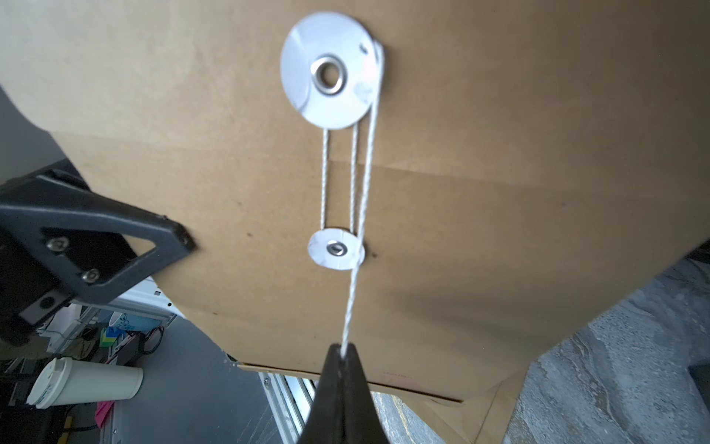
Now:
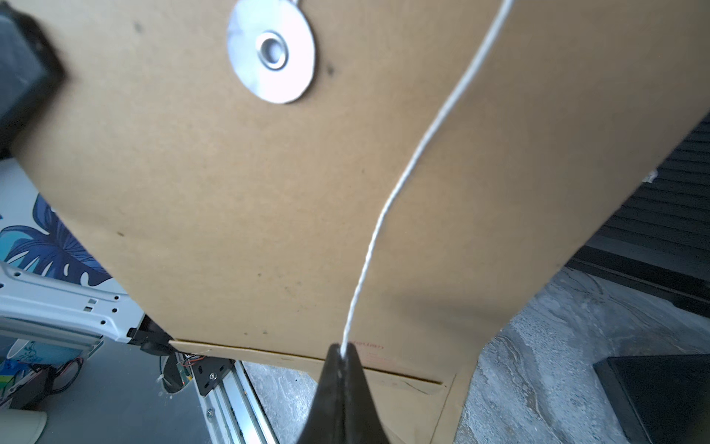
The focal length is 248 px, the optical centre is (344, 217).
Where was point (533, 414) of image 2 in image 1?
[602, 415]
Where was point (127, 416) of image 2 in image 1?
[201, 377]
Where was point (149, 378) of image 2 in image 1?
[215, 347]
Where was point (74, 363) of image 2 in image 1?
[157, 331]
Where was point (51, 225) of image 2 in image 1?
hidden
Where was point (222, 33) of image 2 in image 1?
moved
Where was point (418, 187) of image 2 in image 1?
moved
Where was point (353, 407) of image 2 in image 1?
on the gripper
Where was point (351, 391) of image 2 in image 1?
on the gripper
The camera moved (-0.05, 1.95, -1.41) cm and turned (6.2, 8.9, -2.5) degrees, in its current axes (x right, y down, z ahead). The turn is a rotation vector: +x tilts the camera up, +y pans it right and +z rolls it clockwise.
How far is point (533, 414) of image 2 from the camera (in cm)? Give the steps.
Same point in image 1: (602, 415)
Lens distortion: small, but non-square pixels can throw off triangulation
Depth by eye ≈ 29.8 cm
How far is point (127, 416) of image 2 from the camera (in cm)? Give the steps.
Same point in image 1: (201, 377)
Lens distortion: small, but non-square pixels can throw off triangulation
Depth by eye ≈ 48.9 cm
